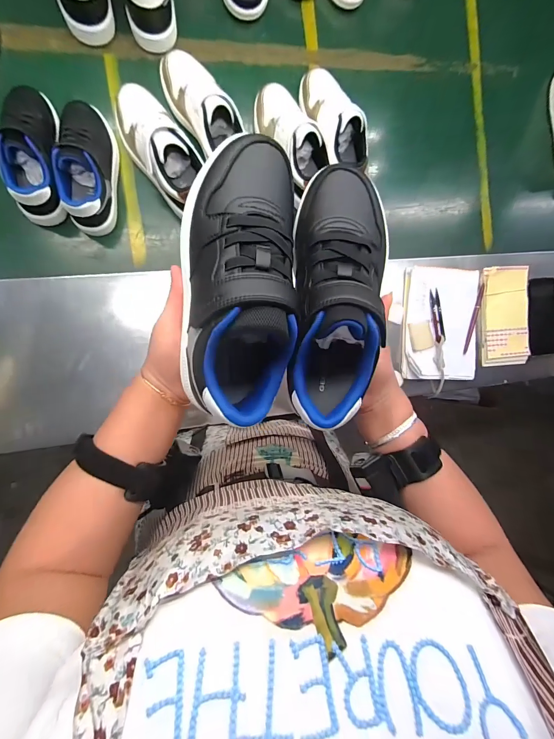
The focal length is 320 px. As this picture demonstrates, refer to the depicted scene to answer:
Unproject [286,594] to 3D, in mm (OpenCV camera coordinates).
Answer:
(5, 121, 172)

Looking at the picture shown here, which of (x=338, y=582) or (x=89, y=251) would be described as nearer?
(x=338, y=582)

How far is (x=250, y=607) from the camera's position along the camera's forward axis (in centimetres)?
16.6

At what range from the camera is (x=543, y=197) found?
823mm

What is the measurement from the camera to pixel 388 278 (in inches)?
24.69

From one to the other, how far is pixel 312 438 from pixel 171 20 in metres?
0.697

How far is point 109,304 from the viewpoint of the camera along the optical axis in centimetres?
51.9

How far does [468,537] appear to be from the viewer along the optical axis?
32.0cm

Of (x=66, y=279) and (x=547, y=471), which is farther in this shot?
(x=547, y=471)

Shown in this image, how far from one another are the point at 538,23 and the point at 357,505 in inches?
42.93

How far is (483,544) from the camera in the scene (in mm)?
314

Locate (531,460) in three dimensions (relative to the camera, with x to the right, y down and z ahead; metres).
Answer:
(1.245, 0.447, 1.566)

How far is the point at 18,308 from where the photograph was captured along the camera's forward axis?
1.628 ft

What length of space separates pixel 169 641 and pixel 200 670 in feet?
0.063

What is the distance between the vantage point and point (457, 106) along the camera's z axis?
27.91 inches

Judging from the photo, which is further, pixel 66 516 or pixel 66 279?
pixel 66 279

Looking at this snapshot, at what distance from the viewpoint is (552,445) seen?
1.504 meters

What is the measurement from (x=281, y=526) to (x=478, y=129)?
33.55 inches

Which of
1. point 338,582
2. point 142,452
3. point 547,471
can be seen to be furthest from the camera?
point 547,471

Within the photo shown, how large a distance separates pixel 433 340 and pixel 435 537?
476 mm

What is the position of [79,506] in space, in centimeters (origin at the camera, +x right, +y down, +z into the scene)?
(-16.6, 11.5, 27.0)

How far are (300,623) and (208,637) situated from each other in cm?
4.7

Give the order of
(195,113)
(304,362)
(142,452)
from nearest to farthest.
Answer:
(304,362) < (142,452) < (195,113)
